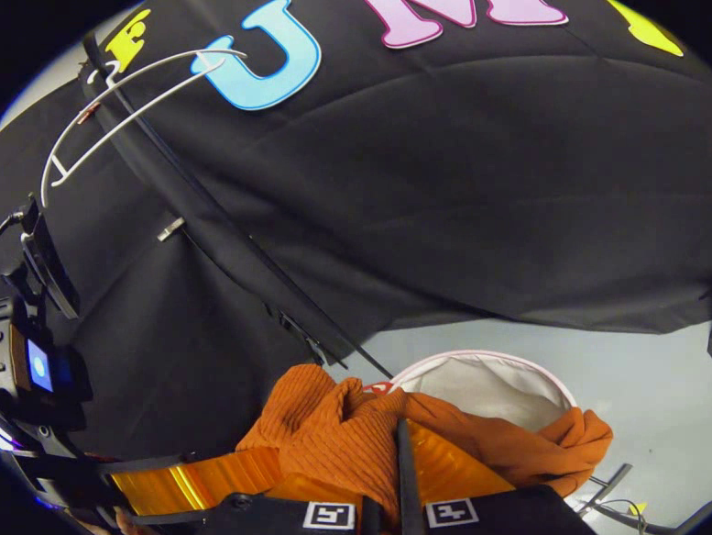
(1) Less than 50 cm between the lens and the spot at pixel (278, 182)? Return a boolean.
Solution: False
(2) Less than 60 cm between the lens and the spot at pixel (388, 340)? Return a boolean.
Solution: False
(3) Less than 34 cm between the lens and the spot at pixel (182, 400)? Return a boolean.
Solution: False
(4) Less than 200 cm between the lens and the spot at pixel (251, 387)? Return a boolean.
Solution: True
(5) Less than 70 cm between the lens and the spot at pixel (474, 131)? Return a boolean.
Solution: True
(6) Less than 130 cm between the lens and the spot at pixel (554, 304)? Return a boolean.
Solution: True
